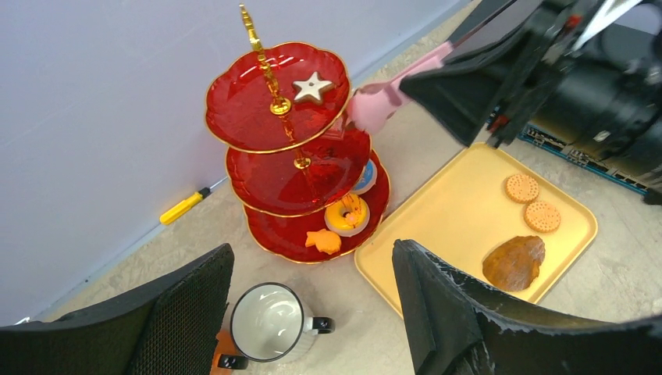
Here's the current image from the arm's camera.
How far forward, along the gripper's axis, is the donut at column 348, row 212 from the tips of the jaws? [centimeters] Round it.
around 24 centimeters

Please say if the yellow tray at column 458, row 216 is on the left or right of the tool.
right

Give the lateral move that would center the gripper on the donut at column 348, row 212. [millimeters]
27 millimeters right

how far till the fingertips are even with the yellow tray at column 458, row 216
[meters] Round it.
around 0.23 meters

